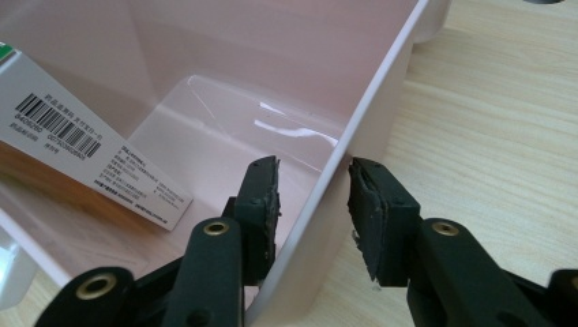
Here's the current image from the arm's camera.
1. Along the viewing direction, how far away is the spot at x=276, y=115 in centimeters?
25.1
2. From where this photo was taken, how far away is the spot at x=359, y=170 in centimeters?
9.1
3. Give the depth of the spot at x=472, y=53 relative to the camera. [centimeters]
25.0
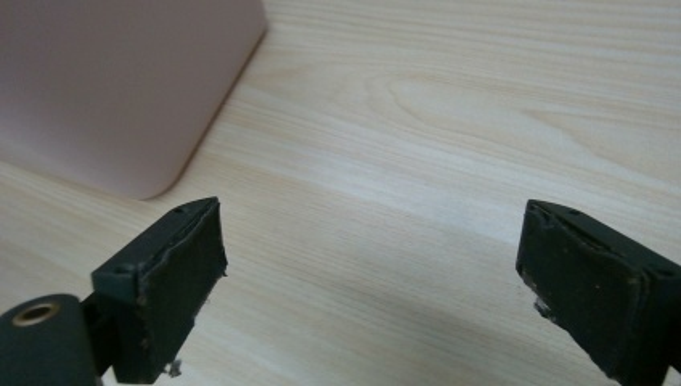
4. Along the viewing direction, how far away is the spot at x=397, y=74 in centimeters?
19.2
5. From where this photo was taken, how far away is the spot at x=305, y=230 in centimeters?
16.0
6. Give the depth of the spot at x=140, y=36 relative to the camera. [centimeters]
14.0
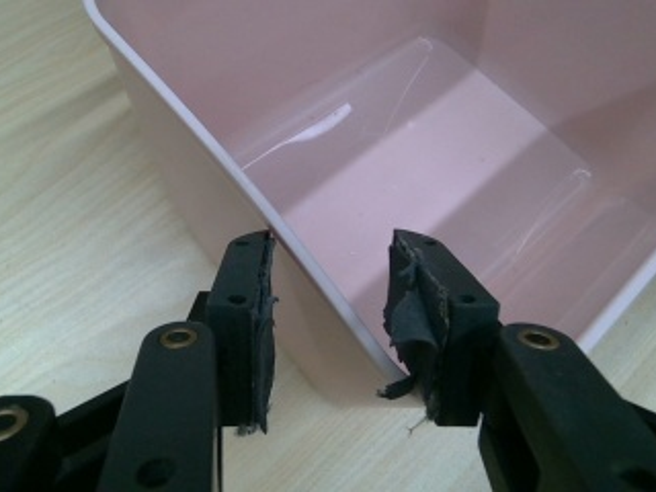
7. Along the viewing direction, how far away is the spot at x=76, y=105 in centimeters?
24.5
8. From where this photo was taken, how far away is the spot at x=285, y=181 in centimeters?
24.5
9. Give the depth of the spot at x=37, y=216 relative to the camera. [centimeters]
21.8
